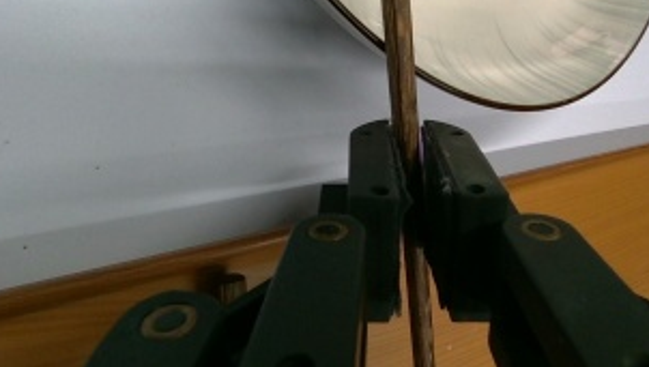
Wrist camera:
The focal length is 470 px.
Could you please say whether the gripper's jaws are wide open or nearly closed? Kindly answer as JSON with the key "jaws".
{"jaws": "nearly closed"}

what depth is the spot at pixel (589, 125) at
[inches] Round it. Don't use digits.
seven inches

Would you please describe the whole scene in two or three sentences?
A dark gripper grasps a thin brown wooden stick between its two jaws. Behind it is a pale grey-white surface, with part of a round, whitish dish with a dark rim at the top right. An orange-brown wooden surface runs along the bottom.

is the camera less than 5.9 inches away from the thin wooden chopstick at (400, 33)
yep

Determine whether the spot at pixel (583, 280) is positioned farther from the camera than the white plate at (521, 33).
nope

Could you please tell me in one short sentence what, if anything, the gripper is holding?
The gripper is holding a thin brown wooden stick that looks like a chopstick.

